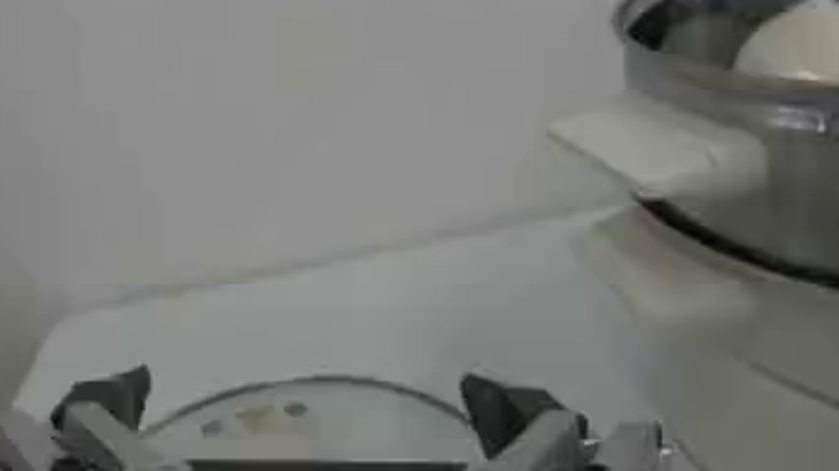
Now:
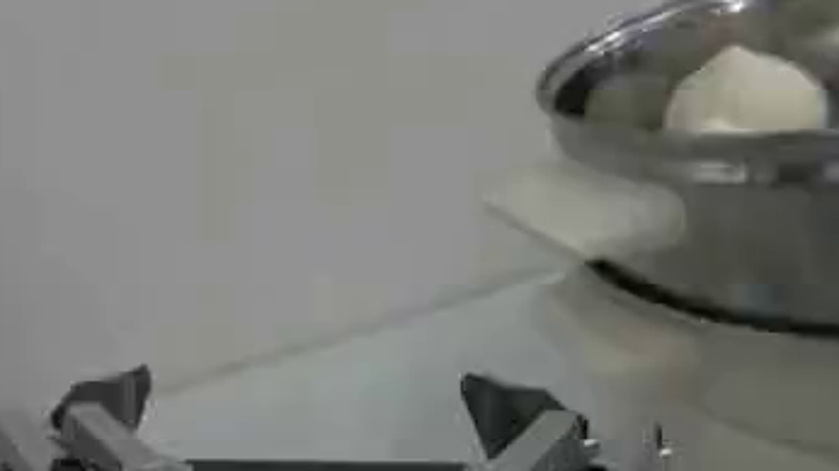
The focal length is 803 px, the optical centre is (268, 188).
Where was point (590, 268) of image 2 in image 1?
[645, 208]
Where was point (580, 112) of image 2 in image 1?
[657, 46]
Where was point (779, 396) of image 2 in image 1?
[823, 352]
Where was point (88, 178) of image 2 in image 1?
[136, 73]
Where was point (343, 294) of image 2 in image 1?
[378, 213]
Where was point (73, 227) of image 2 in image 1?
[118, 121]
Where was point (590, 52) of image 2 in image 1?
out of view
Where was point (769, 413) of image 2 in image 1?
[810, 367]
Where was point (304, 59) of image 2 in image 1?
out of view
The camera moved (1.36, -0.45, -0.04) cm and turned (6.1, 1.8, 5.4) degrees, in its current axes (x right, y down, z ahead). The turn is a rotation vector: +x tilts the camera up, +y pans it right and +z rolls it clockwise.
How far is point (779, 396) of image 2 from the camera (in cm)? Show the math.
Match in image 1: (823, 352)
Lens distortion: small
Corrected for the turn = (823, 352) rotated by (-6.1, -1.8, -5.4) degrees = (816, 386)
Shift in x = 816 − 779 = 37 px
Pixels from centre = 816 − 268 = 548 px
Depth = (focal length × move right − pixels from centre × move ahead) / shift = (803 × 1.36 − 548 × (-0.04)) / 37 = (1092.08 − (-21.92)) / 37 = 1114 / 37 = 30.1 cm
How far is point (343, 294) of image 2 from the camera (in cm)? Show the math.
Match in image 1: (378, 213)
Lens distortion: small
Corrected for the turn = (378, 213) rotated by (-6.1, -1.8, -5.4) degrees = (359, 289)
Shift in x = 359 − 343 = 16 px
Pixels from centre = 359 − 268 = 91 px
Depth = (focal length × move right − pixels from centre × move ahead) / shift = (803 × 1.36 − 91 × (-0.04)) / 16 = (1092.08 − (-3.64)) / 16 = 1095.72 / 16 = 68.5 cm
